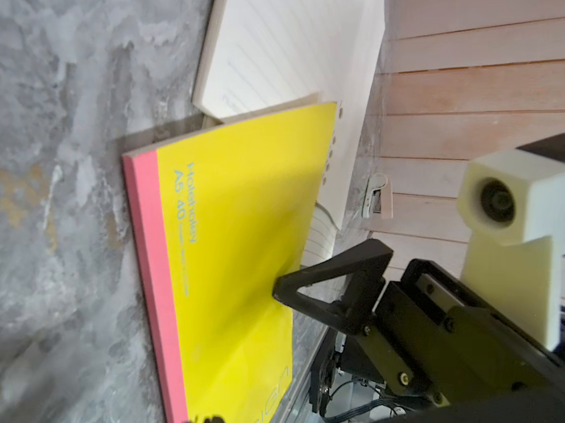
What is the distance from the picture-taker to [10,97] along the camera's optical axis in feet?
0.20

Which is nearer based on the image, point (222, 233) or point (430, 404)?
point (222, 233)

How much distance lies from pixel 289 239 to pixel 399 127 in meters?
0.54

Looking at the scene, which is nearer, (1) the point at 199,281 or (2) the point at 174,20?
(2) the point at 174,20

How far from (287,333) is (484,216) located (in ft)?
0.48

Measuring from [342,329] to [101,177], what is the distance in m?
0.21

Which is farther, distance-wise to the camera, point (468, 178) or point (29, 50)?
point (468, 178)

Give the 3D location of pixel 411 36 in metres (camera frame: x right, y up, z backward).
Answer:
(0.203, 0.270, -0.664)

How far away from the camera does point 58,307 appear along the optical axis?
7.6 centimetres

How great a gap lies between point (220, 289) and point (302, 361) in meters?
0.22

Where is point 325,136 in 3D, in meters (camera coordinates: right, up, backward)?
(0.027, 0.048, -0.258)

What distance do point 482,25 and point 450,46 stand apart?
4.2 cm

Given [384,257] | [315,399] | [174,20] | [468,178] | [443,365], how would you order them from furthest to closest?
1. [315,399]
2. [384,257]
3. [443,365]
4. [468,178]
5. [174,20]

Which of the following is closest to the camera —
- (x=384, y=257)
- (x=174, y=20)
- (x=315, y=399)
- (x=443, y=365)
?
(x=174, y=20)

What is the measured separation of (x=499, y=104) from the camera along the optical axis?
0.65 metres

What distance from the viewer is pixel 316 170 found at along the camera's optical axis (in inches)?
9.99

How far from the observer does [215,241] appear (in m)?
0.14

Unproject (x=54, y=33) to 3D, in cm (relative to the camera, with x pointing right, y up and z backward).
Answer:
(-5.1, 3.8, -7.0)

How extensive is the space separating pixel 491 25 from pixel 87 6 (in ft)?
2.27

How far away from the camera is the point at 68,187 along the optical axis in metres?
0.08

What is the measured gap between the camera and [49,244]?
7.2cm

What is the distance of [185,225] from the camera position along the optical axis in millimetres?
117

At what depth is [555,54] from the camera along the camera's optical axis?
0.62 m
